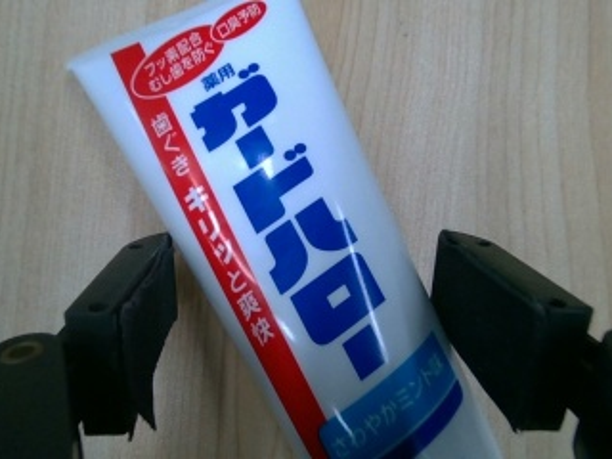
[request] Nearer to camera: the spot at (104, 366), or the spot at (52, 326)? Reply in plain English.
[reply] The spot at (104, 366) sits closer.
[request] How far off is the tube at (285, 249) from whoever took this picture, in centimeters? Reply in plain English.
[reply] Close to 7.8 cm.
[request] The spot at (303, 415) is less than 10 cm from camera, true?
[reply] yes
[request] The tube at (285, 249) is how far from the spot at (161, 140), in centimeters? Reply in plain English.
[reply] Best guess: 3.2 cm.
[request] Estimate the extra distance from the camera to the spot at (173, 435) compared with the spot at (161, 140). (Unit: centimeters) Reply in plain English.
[reply] 2.9 cm, approximately.
